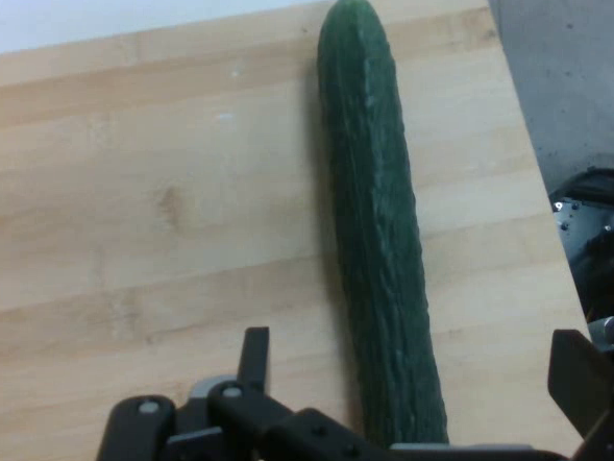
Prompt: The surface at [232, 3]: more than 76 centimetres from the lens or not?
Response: No

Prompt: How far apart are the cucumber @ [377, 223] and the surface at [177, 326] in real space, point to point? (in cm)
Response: 10.8 centimetres

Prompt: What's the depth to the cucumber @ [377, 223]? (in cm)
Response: 28.1 centimetres

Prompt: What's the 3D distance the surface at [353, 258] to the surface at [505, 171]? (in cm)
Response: 10.1 centimetres

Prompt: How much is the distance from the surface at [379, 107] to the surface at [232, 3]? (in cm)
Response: 11.8 centimetres

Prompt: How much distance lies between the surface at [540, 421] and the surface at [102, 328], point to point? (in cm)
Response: 21.0 centimetres

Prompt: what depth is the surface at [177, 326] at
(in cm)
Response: 30.3 centimetres

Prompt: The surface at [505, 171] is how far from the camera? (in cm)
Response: 32.7 centimetres

